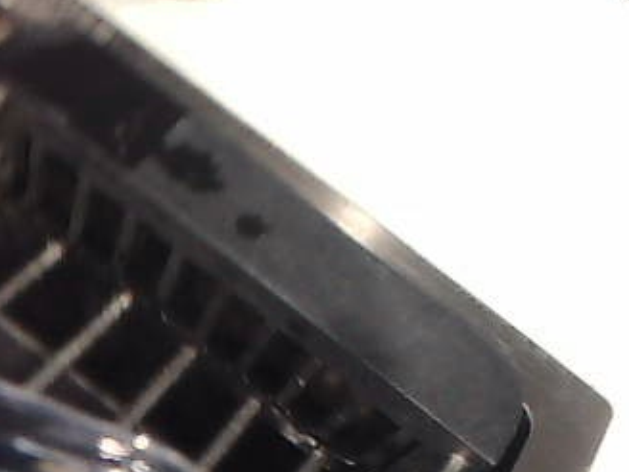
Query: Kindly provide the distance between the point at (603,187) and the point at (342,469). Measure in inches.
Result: about 6 in
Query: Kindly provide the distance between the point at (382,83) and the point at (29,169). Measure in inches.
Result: about 5 in
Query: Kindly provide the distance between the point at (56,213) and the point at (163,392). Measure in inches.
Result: about 3 in
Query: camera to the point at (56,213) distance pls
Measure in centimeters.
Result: about 33 cm
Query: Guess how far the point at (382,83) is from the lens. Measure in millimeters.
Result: about 354 mm
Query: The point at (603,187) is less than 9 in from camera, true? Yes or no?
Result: no
